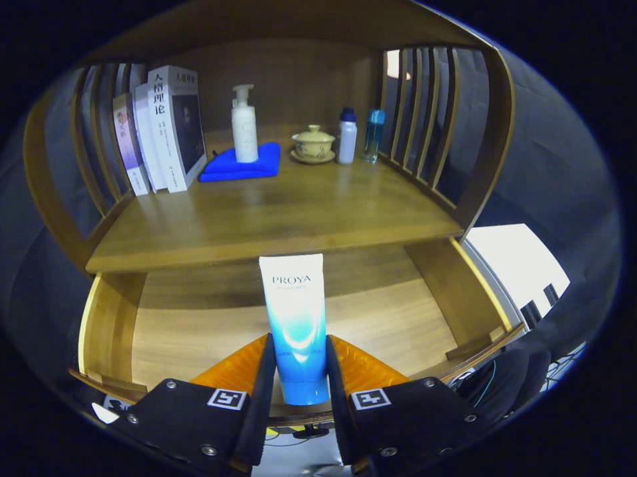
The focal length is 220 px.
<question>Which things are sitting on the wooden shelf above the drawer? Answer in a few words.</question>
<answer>books, folded cloth, pump bottle, lidded bowl, two small bottles</answer>
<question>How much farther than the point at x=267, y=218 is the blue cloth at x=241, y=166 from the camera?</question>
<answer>Approx. 76 mm.</answer>
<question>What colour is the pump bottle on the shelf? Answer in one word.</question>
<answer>white</answer>
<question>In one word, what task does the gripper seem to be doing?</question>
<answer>tidying</answer>
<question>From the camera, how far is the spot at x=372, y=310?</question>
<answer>Approx. 297 mm.</answer>
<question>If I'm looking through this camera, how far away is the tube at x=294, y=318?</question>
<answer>Approx. 119 mm.</answer>
